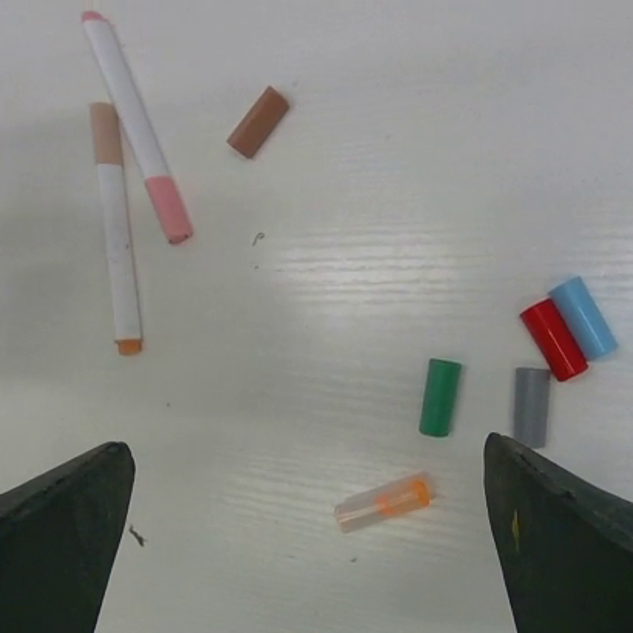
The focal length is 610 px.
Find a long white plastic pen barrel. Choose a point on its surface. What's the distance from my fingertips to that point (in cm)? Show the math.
Where the fingertips would meet: at (305, 453), depth ~ 14.9 cm
Long white plastic pen barrel: at (105, 135), depth ~ 29.5 cm
Ahead = object depth - fingertip depth = 29.5 - 14.9 = 14.6 cm
Right of the fingertips ~ -10.3 cm
Down from the fingertips ~ -13.6 cm
Straight-line distance = sqrt(ahead**2 + right**2 + down**2) = sqrt(14.6**2 + (-10.3)**2 + (-13.6)**2) = 22.5 cm
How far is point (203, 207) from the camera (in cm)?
28.4
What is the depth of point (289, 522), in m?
0.28
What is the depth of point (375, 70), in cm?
25.2
